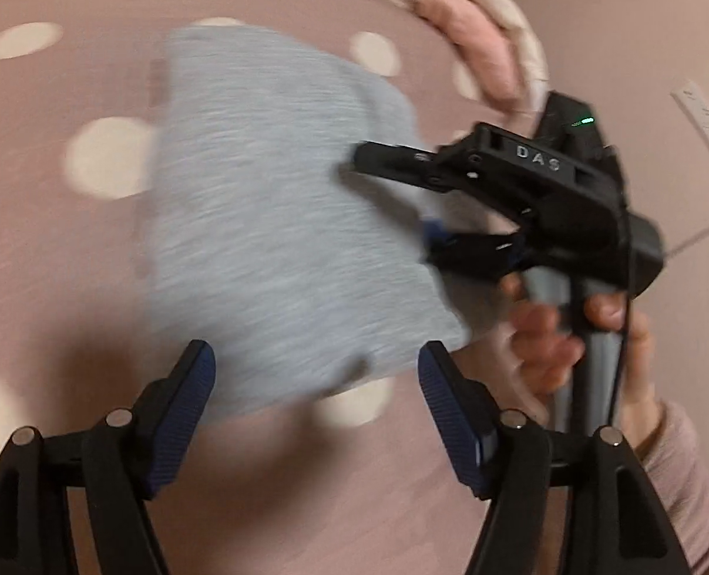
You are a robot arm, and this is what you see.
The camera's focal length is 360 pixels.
<question>Where along the depth axis is the point at 399,11, counting from the camera?</question>
<answer>419 mm</answer>
<question>The point at 144,374 and the point at 564,334: which is further from the camera?</question>
<answer>The point at 564,334</answer>
<question>Based on this photo, what's the distance between the point at 445,0 and the point at 564,334?</question>
<answer>502 mm</answer>
<question>is the camera less than 300 mm away from the point at 445,0</question>
<answer>Nope</answer>
<question>Along the viewing direction, how far away is the point at 318,46?</question>
<answer>343 mm</answer>
<question>Checking: how far is the point at 39,263 from my camera right now?</question>
<answer>129 mm</answer>
